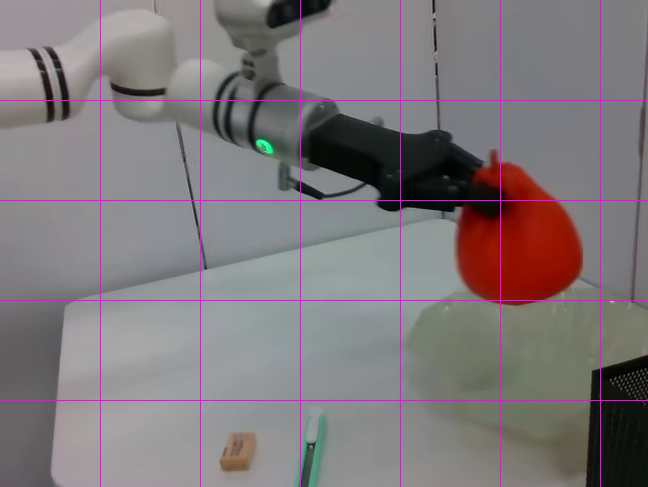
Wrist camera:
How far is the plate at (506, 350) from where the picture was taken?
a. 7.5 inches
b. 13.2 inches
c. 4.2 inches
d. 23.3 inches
d
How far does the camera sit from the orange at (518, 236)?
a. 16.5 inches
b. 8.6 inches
a
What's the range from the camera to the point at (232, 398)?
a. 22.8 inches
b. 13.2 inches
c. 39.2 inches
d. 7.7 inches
a
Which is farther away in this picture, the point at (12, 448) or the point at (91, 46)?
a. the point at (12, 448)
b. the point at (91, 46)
a
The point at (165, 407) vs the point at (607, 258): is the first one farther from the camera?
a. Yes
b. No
b
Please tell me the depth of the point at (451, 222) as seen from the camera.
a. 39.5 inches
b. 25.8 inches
a
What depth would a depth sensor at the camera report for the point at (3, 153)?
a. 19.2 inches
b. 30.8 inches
b
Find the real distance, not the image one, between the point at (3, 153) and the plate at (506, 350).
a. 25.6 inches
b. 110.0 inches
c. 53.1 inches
a
